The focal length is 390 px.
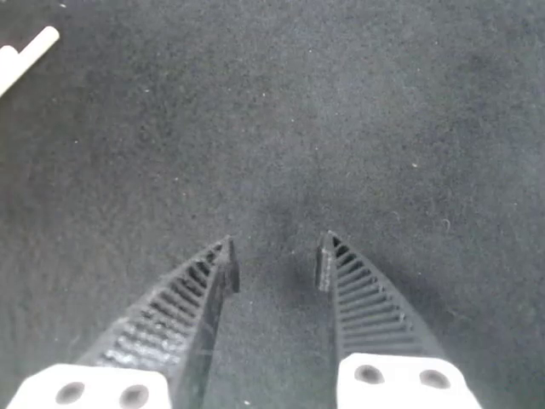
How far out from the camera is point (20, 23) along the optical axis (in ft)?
0.537

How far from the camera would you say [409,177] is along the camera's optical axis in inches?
5.68

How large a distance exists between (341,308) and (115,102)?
0.390 ft

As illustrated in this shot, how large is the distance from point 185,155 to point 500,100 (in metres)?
0.121

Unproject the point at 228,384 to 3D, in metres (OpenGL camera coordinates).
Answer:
(-0.014, -0.067, -0.140)

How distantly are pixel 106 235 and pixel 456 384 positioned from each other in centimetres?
12.5

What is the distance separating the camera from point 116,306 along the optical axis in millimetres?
145

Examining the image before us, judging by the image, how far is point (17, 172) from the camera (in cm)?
15.5

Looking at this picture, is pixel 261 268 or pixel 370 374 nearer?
pixel 370 374

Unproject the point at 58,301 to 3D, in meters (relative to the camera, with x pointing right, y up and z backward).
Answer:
(-0.079, -0.039, -0.147)

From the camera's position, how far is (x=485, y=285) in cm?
13.7

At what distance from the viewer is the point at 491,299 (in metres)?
0.136

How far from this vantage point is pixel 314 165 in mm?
147

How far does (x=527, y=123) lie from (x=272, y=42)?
0.101 meters

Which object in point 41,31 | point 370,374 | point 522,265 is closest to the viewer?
point 370,374

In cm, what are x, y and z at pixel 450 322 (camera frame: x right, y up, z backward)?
(6.4, -4.4, -13.7)

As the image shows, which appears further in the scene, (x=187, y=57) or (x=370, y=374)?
(x=187, y=57)

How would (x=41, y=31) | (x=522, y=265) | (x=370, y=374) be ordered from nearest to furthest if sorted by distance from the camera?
(x=370, y=374) → (x=522, y=265) → (x=41, y=31)

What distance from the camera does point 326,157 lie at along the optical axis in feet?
0.482

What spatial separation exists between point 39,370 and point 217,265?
91 mm

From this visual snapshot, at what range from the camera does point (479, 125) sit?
0.474 ft

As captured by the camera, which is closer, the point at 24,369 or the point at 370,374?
the point at 370,374

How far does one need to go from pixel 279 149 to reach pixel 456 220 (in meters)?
0.070
